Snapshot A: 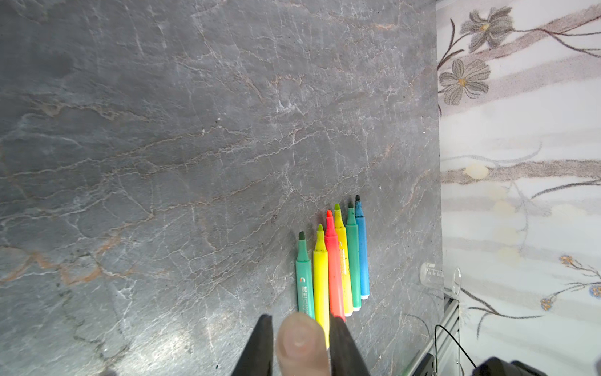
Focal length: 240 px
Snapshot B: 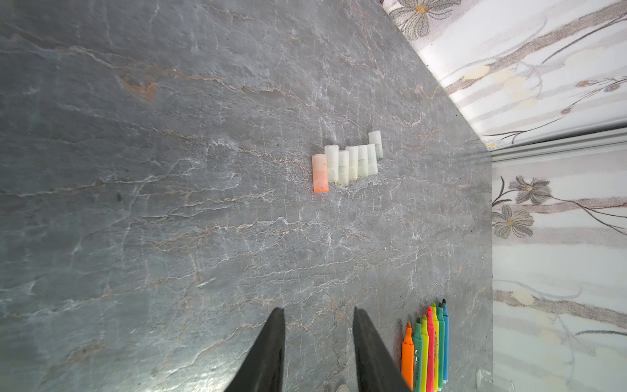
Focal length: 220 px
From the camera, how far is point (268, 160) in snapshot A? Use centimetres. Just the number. 22
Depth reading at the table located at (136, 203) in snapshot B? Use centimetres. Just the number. 14
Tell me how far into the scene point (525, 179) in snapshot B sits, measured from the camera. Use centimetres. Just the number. 69
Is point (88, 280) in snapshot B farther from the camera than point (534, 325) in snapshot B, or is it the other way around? point (534, 325) in snapshot B
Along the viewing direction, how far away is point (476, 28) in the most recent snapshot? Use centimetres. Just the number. 39
